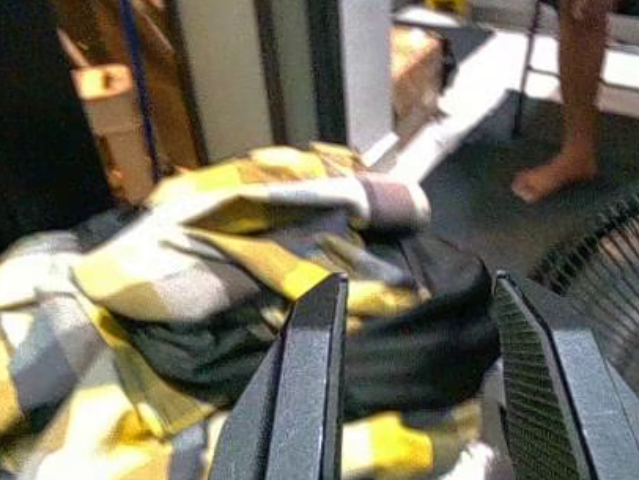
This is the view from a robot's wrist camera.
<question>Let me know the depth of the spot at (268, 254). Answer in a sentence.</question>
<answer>By my estimate, the spot at (268, 254) is 40.0 centimeters from the camera.</answer>
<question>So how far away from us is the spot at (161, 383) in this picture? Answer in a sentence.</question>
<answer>The camera's distance to the spot at (161, 383) comes out to 39.4 centimeters.</answer>
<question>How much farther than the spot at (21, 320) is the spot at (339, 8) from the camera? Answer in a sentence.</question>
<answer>Depth-wise, the spot at (339, 8) exceeds the spot at (21, 320) by 74.6 centimeters.</answer>
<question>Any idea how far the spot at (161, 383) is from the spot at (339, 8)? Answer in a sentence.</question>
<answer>The spot at (161, 383) and the spot at (339, 8) sit about 95.4 centimeters from each other.</answer>
